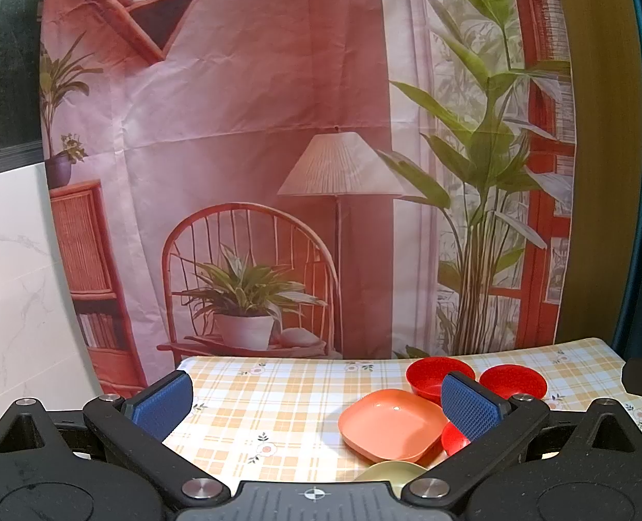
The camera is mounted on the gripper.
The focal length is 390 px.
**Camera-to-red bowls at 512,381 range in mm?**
549 millimetres

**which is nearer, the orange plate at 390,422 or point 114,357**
the orange plate at 390,422

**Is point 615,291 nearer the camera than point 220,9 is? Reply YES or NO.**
NO

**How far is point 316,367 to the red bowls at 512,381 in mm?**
357 millimetres

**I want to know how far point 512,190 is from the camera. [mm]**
647 millimetres

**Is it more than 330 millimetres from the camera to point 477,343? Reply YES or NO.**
YES

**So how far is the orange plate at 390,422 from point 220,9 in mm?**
782 millimetres

